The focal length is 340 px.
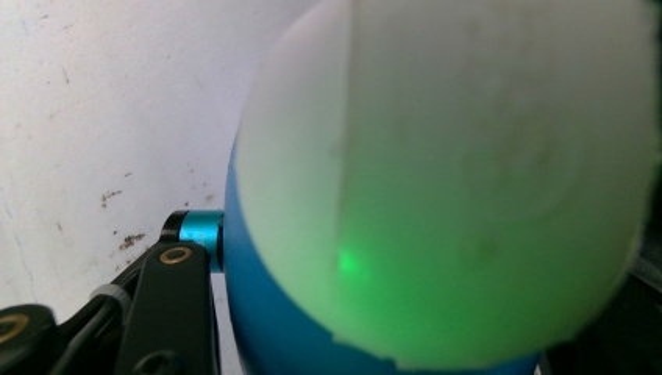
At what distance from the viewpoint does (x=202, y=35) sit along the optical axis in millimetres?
246

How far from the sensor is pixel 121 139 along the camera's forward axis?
0.226 metres

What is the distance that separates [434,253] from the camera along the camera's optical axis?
0.189 ft

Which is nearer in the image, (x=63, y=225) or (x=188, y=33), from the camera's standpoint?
(x=63, y=225)

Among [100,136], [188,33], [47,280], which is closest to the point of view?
[47,280]

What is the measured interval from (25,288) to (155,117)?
0.128 metres

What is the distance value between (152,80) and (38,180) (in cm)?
9.8

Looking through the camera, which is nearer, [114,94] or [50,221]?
[50,221]

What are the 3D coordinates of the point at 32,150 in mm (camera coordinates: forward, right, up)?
(224, -199, 24)

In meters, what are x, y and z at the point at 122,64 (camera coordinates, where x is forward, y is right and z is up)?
(0.240, -0.148, 0.087)

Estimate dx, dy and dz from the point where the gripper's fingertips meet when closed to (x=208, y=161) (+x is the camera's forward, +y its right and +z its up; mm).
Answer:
(110, -90, 23)

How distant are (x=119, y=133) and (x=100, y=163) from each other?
0.91 inches

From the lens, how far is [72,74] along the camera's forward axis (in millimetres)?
238

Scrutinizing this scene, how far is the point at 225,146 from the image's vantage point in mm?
225

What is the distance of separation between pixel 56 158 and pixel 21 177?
0.024m

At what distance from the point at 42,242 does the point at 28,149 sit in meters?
0.066

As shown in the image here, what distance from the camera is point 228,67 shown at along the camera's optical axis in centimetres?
24.0

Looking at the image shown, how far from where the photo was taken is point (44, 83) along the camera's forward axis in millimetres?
236

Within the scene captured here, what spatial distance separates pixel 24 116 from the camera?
23.0 cm

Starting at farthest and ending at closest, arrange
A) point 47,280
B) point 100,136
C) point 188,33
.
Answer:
point 188,33, point 100,136, point 47,280

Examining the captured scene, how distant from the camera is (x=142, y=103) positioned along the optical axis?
0.233m

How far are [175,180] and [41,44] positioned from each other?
15.1 cm

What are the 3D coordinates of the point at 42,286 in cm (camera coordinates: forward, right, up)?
(20.2, -17.2, -6.0)

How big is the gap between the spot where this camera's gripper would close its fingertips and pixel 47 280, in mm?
208

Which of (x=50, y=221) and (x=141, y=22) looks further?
(x=141, y=22)

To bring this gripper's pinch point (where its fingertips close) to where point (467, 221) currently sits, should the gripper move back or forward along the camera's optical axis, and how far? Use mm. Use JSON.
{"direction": "back", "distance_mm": 54}

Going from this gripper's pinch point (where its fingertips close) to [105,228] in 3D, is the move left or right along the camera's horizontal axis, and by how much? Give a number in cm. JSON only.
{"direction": "left", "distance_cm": 15.1}
